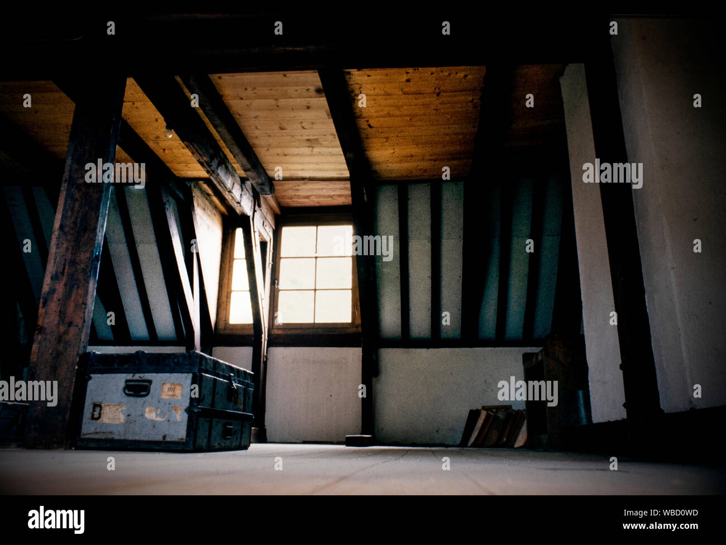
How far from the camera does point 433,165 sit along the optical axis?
5191 mm

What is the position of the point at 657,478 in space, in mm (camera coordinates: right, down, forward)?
(725, 509, 1154)

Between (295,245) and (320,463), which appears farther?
(295,245)

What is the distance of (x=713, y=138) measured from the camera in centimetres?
232

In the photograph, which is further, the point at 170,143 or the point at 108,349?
the point at 108,349

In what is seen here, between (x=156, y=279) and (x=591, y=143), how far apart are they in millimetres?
5237

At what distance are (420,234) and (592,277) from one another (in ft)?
9.09

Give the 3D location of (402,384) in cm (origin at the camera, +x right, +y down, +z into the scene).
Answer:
(52, 148, 617)

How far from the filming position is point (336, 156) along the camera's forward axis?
5203 millimetres

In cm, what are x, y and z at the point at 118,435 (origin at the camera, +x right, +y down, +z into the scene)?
(-134, 89, 256)

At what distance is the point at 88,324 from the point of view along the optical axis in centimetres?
262

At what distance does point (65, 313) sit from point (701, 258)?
3249 millimetres

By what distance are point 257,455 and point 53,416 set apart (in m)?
1.10

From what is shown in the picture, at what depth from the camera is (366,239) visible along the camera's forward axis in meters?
5.51

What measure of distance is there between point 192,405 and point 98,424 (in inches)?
20.4

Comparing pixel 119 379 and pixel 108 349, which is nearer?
pixel 119 379

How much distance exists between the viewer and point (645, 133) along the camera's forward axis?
2395 millimetres

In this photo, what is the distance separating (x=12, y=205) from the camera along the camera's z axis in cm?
597

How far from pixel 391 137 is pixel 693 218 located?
9.82ft

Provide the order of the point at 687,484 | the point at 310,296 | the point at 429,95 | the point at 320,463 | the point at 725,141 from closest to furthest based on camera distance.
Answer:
the point at 687,484, the point at 320,463, the point at 725,141, the point at 429,95, the point at 310,296

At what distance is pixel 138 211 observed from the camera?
579cm

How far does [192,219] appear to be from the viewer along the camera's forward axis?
18.6 feet

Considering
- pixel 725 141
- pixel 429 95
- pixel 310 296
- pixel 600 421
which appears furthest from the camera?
pixel 310 296
